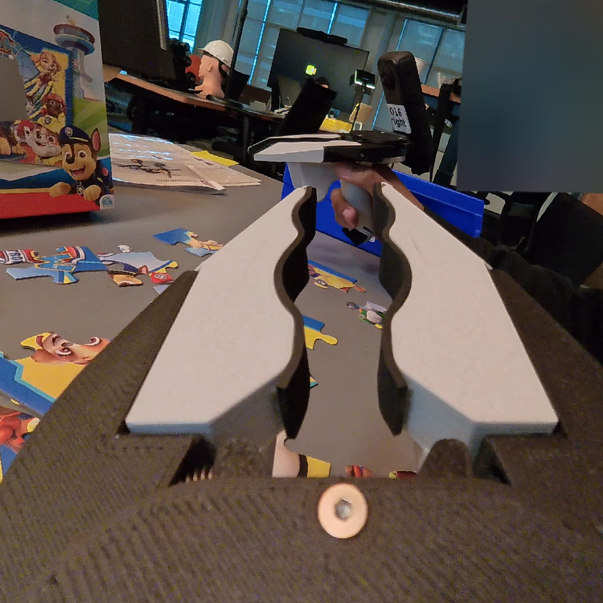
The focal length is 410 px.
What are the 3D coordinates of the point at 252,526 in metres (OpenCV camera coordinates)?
(-0.005, 0.025, 0.055)

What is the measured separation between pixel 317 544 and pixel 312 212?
3.60 inches

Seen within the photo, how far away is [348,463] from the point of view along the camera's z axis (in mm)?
230

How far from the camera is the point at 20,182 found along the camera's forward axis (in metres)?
0.347

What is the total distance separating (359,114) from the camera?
4130 mm

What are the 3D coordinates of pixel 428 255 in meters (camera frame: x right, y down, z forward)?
(0.032, -0.012, 0.096)

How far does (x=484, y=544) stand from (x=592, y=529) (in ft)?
0.052

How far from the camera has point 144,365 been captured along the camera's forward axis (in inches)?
3.14

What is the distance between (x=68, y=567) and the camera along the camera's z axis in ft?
0.180

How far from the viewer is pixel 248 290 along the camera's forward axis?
0.302 feet

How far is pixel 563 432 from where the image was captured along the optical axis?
0.207 ft

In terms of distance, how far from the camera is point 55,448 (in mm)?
70

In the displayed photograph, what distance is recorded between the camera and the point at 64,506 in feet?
0.209

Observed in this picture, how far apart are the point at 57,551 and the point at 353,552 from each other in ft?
0.118

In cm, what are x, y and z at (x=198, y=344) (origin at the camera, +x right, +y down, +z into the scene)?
(-1.8, 0.6, 8.2)
